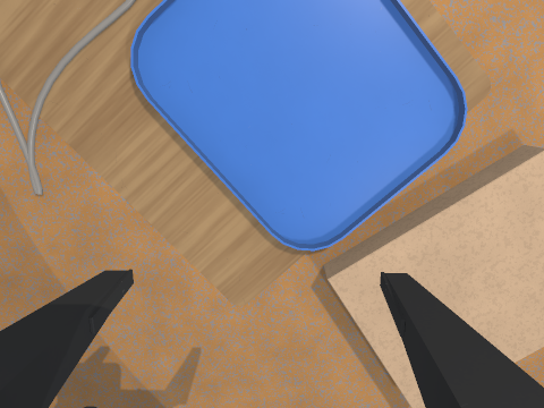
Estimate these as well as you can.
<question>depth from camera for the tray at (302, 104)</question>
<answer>The tray at (302, 104) sits 405 mm from the camera.</answer>
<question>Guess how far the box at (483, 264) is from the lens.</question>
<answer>The box at (483, 264) lies at roughly 396 mm from the camera.</answer>
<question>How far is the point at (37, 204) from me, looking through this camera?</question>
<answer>From the viewpoint of this photo, the point at (37, 204) is 436 mm away.</answer>
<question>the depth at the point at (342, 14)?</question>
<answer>The depth of the point at (342, 14) is 387 mm.</answer>
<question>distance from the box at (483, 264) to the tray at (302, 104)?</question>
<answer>The real-world distance between the box at (483, 264) and the tray at (302, 104) is approximately 220 mm.</answer>
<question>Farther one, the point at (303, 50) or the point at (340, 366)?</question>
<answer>Out of the point at (303, 50) and the point at (340, 366), the one further from the camera is the point at (340, 366).</answer>
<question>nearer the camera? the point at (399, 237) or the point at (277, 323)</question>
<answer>From the camera's viewpoint, the closer of the point at (399, 237) and the point at (277, 323) is the point at (399, 237).</answer>
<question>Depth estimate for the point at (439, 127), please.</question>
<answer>The distance from the camera to the point at (439, 127) is 405 mm.</answer>
